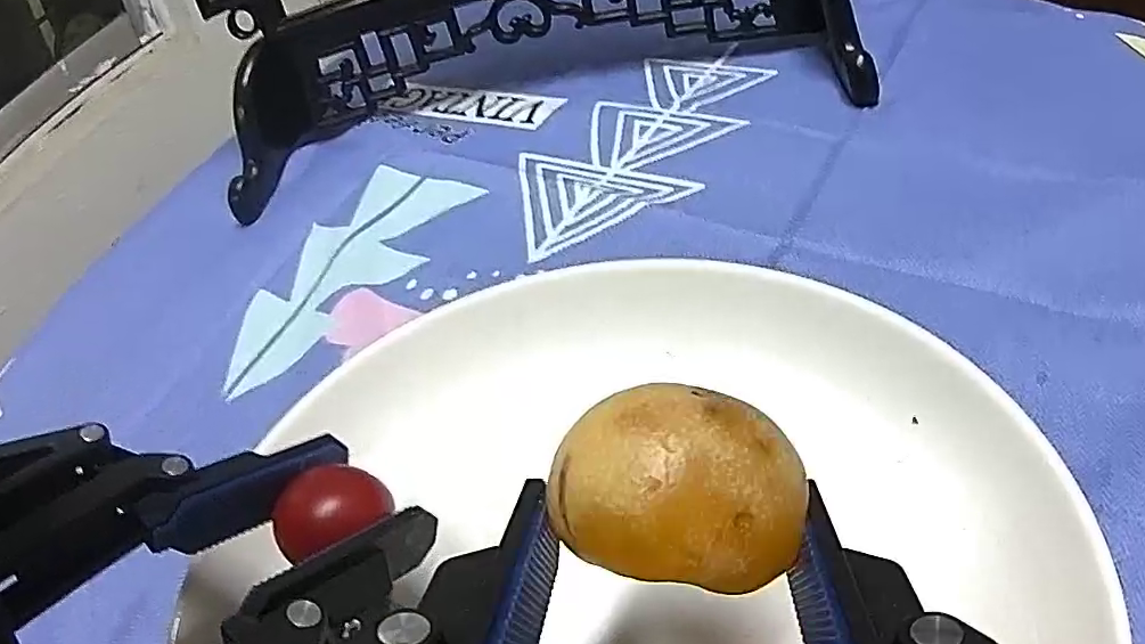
narrower than 9 cm, the yellow fruit at (x=678, y=486)?
(a) Yes
(b) No
(a)

depth of the yellow fruit at (x=678, y=486)
(a) 9.5 cm
(b) 2.5 cm
(c) 18.5 cm
(d) 4.9 cm
(a)

